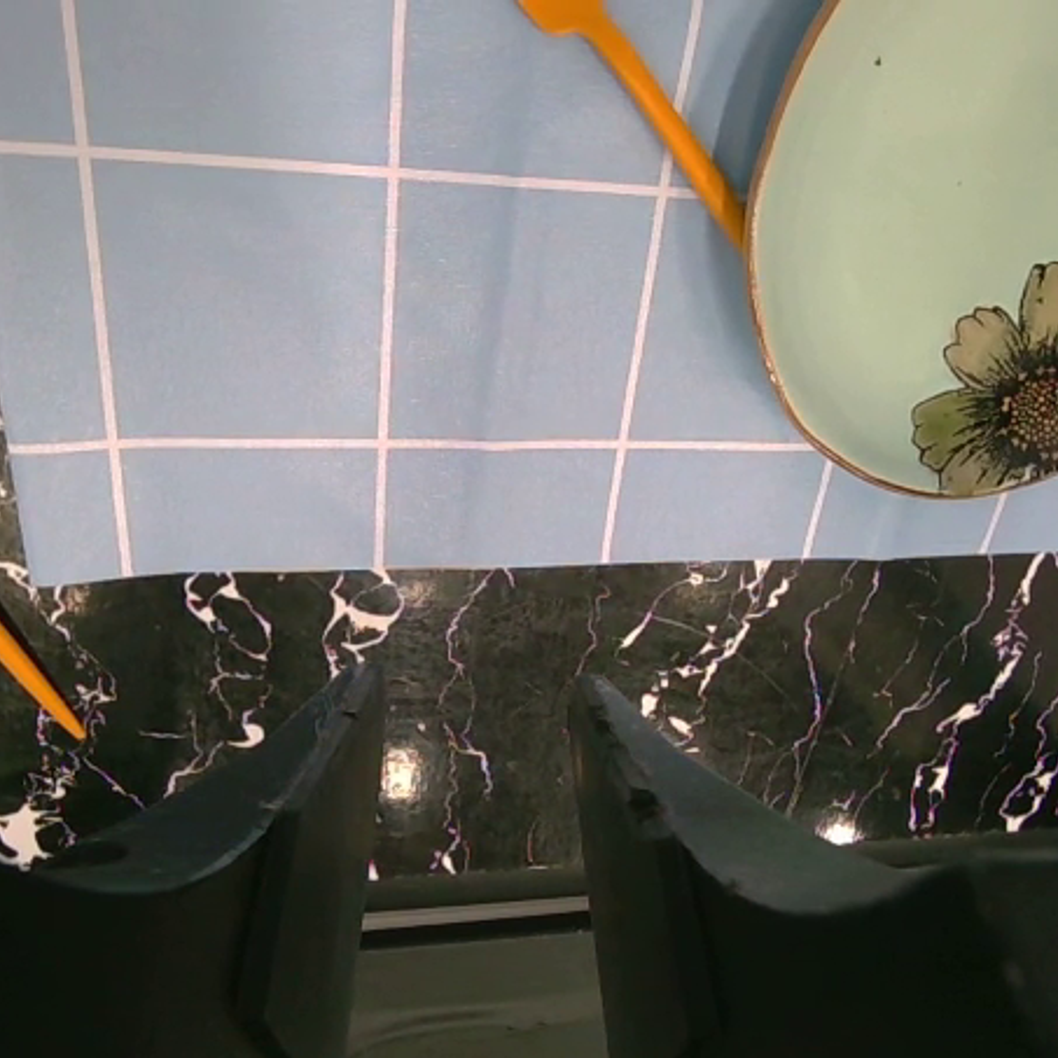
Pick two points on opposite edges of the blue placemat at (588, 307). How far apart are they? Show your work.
True size ≈ 16.6 cm
Edges: (581, 45), (596, 561)
Apparent size = sqrt((596 - 581)^2 + (561 - 45)^2) = 516 px
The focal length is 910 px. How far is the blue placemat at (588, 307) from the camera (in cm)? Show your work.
Depth = focal length * true size / apparent size = 910 * 16.6 / 516 = 29.3 cm
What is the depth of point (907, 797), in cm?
44.0
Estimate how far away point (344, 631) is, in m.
0.329
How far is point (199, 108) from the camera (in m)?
0.241
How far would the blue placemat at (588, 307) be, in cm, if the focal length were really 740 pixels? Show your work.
Depth = focal length * true size / apparent size = 740 * 16.6 / 516 = 23.8 cm
